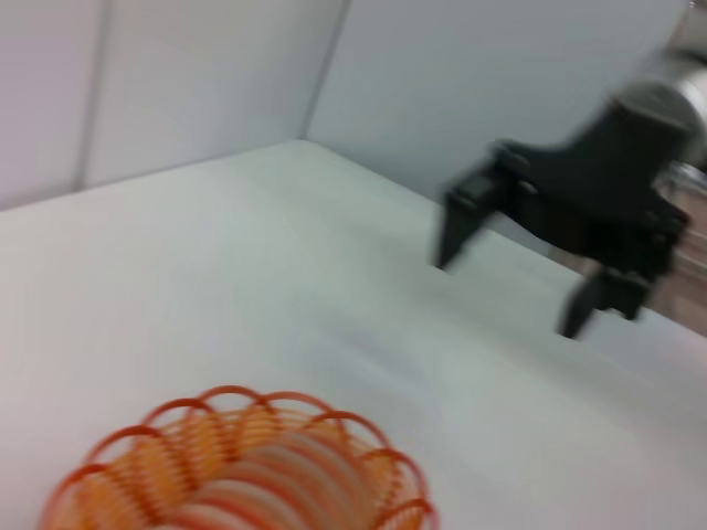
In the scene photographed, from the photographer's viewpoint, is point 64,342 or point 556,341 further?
point 556,341

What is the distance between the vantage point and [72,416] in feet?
1.082

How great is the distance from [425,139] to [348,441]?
1.867ft

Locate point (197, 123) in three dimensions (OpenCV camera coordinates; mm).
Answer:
(-138, -135, 626)

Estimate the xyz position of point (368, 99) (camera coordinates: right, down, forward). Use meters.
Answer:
(0.027, -0.207, 0.827)

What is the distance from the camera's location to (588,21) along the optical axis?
0.733 metres

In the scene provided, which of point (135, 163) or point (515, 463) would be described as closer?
point (515, 463)

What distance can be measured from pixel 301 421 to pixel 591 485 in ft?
0.725

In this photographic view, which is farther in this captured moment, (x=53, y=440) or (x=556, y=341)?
(x=556, y=341)

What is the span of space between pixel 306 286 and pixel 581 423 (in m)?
0.228

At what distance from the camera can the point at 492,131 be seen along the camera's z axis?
2.639 ft

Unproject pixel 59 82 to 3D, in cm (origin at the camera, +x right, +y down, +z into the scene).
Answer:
(-19.2, -12.5, 45.5)

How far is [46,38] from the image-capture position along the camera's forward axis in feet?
1.408

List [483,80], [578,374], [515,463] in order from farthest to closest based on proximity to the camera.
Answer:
[483,80] > [578,374] > [515,463]

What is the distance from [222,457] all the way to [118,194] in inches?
12.39

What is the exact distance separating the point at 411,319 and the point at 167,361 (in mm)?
217

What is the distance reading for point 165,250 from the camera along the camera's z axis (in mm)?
498

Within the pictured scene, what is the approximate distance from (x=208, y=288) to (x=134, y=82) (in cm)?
17.8

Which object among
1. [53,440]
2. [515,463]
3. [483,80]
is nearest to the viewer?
[53,440]

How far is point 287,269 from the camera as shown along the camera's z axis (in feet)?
1.767

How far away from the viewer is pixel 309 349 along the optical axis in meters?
0.451

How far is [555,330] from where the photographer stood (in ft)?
2.038

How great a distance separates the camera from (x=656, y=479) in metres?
0.466
